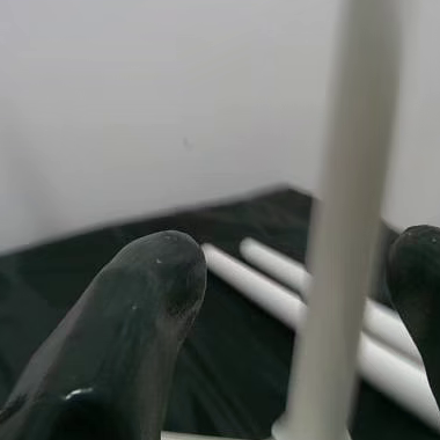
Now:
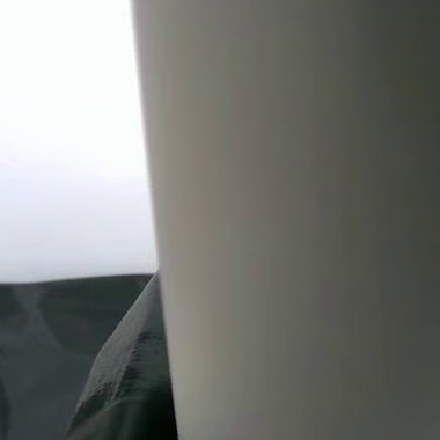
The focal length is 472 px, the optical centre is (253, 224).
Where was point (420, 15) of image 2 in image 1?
out of view
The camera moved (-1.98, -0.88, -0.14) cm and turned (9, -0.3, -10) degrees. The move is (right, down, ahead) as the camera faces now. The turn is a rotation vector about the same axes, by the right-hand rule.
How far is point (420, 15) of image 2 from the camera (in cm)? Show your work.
In image 1: out of view, so can't triangulate
Depth ≈ 4.2 cm
